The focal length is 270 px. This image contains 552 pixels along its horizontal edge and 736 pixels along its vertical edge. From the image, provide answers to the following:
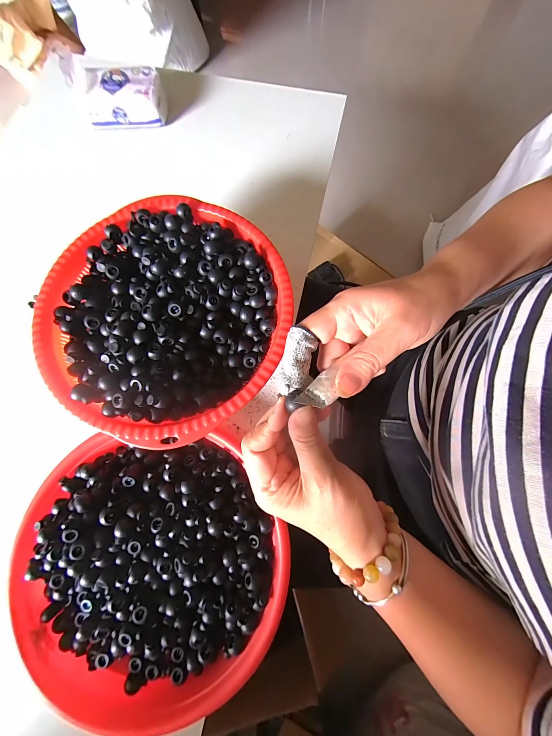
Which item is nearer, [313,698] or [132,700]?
[132,700]

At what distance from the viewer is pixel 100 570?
0.241 meters

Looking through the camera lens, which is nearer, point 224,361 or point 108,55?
point 224,361

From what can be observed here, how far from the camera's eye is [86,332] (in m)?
0.263

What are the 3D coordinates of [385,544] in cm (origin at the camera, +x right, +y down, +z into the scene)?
(7.7, 12.4, 19.1)

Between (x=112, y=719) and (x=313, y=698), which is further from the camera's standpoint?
(x=313, y=698)

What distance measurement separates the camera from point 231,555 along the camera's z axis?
25.0 centimetres

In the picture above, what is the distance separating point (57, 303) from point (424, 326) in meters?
0.317

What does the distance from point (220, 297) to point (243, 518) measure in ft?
0.691

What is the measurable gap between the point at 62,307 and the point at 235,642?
34.8 centimetres

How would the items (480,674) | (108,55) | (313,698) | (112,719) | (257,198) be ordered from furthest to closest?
(108,55) → (313,698) → (257,198) → (112,719) → (480,674)

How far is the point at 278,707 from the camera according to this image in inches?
18.30

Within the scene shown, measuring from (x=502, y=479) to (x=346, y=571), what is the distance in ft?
0.387

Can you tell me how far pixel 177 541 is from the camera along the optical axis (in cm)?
25.0

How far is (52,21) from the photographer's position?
1030mm

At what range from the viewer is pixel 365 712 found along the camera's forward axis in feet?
1.810

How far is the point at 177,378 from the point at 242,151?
41.7 centimetres

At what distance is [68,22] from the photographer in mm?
1160

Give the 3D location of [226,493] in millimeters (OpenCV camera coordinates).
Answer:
(-49, 124, 269)

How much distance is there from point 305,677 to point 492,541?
0.578 m

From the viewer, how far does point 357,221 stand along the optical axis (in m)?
1.043

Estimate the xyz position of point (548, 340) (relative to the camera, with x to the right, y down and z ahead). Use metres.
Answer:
(0.161, -0.016, 0.161)

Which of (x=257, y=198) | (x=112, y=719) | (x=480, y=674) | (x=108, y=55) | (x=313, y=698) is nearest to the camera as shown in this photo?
(x=480, y=674)
